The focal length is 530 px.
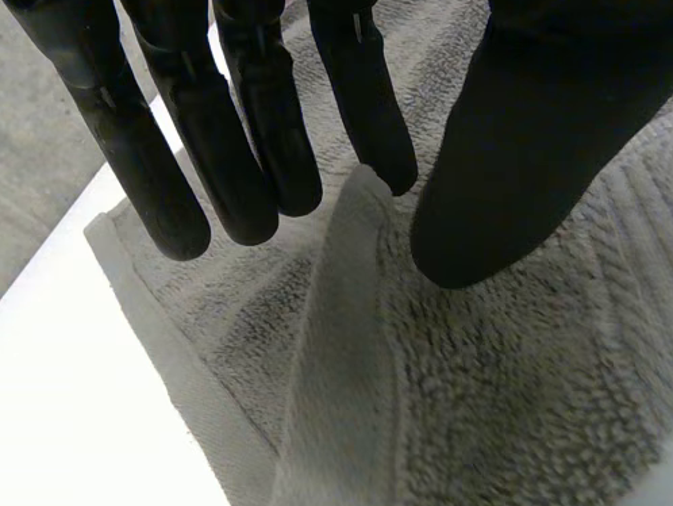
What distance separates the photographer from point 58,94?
0.516 metres

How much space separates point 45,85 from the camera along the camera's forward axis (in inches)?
20.00

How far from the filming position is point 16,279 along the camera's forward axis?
1.555ft

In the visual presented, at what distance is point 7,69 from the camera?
48.5 centimetres

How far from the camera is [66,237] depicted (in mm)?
466

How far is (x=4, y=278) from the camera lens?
0.474 m
